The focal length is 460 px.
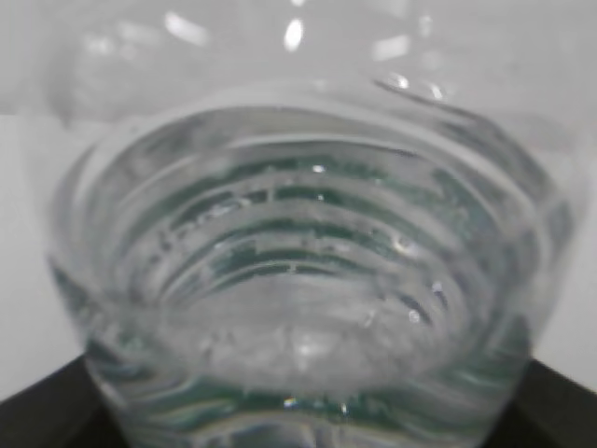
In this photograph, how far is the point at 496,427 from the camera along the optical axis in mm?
67

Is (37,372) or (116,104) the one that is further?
(116,104)

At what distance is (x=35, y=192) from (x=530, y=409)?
8.75 inches

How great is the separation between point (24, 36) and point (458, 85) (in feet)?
0.87

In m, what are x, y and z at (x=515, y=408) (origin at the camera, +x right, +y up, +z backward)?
(0.030, -0.028, -0.065)

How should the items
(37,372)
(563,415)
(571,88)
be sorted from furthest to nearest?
(571,88) > (37,372) > (563,415)

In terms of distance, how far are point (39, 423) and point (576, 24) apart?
29.2cm

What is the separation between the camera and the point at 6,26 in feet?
0.92

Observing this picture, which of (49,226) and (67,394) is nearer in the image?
(67,394)

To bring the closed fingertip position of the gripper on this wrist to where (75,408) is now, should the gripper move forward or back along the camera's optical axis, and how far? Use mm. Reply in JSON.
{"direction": "back", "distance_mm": 53}

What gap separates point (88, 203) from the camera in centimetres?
21.0

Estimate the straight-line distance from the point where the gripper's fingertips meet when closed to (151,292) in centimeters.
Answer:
7.7

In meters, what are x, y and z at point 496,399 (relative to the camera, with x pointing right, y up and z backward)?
(0.030, -0.029, -0.071)

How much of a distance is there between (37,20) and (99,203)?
0.15 meters

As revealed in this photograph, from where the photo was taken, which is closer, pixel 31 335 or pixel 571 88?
pixel 31 335

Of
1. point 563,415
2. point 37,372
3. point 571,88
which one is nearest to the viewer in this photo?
point 563,415

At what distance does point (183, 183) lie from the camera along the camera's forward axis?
22.7 cm

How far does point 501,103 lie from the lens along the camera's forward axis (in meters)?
0.27

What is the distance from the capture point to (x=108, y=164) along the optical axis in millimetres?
233

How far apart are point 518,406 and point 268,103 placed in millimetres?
243

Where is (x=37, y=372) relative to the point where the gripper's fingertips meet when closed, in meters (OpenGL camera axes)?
(-0.084, -0.028, -0.029)

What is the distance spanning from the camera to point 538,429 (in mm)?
60

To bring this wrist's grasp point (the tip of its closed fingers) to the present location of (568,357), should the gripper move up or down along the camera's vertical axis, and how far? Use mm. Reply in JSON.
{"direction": "down", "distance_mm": 24}

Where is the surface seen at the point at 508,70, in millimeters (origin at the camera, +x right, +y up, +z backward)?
(119, 78, -264)

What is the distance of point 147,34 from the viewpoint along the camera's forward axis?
0.901ft

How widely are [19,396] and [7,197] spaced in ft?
0.58

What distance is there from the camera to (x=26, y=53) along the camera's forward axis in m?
0.29
